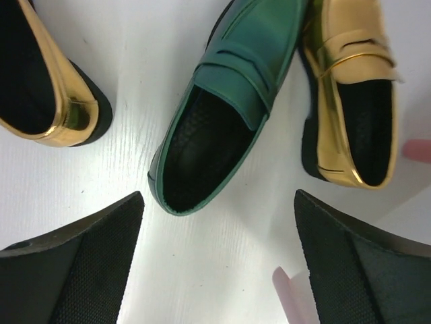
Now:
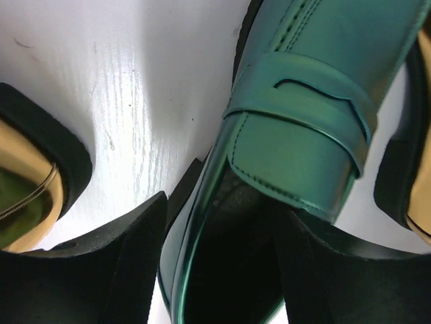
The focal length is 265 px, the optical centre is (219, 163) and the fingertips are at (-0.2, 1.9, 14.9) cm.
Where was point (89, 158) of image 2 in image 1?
[111, 111]
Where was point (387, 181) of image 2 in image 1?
[306, 147]
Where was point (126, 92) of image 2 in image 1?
[139, 75]
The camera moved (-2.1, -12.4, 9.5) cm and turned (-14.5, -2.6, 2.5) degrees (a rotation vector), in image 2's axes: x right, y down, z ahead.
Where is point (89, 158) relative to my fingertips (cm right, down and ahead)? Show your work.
In image 1: (111, 111)
Lens distortion: small
Corrected for the turn = (111, 111) rotated by (14.5, 2.6, -2.5) degrees = (113, 43)
Parallax in y = 43 - 158 = -115 px
Pixels from centre = 43 - 163 = -120 px
Depth = (focal length · move down - pixels from centre · move ahead) / parallax = (265 · (-12.4) - (-120) · 9.5) / (-115) = (-3286 - (-1140)) / (-115) = -2146 / (-115) = 18.7 cm
Right of the camera = (x - centre x) · depth / focal length = (89 - 219) · 18.7 / 265 = -9.2 cm
Down from the camera = (y - centre y) · depth / focal length = (158 - 163) · 18.7 / 265 = -0.4 cm
Offset = (right, down, depth) - fingertips = (-9.2, -0.4, 18.7) - (-0.2, 1.9, 14.9) = (-9.0, -2.3, 3.8) cm
If I closed now, would that point be between the fingertips? no
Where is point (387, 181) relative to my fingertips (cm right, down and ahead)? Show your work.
In image 1: (306, 147)
Lens distortion: small
Corrected for the turn = (306, 147) rotated by (14.5, 2.6, -2.5) degrees = (322, 72)
Parallax in y = 72 - 181 = -109 px
Pixels from centre = 72 - 163 = -91 px
Depth = (focal length · move down - pixels from centre · move ahead) / parallax = (265 · (-12.4) - (-91) · 9.5) / (-109) = (-3286 - (-864.5)) / (-109) = -2421.5 / (-109) = 22.2 cm
Right of the camera ≈ 14.3 cm
Down from the camera ≈ 1.6 cm
Offset = (right, down, depth) - fingertips = (14.3, 1.6, 22.2) - (-0.2, 1.9, 14.9) = (14.5, -0.3, 7.3) cm
If I closed now, would that point be between the fingertips? no
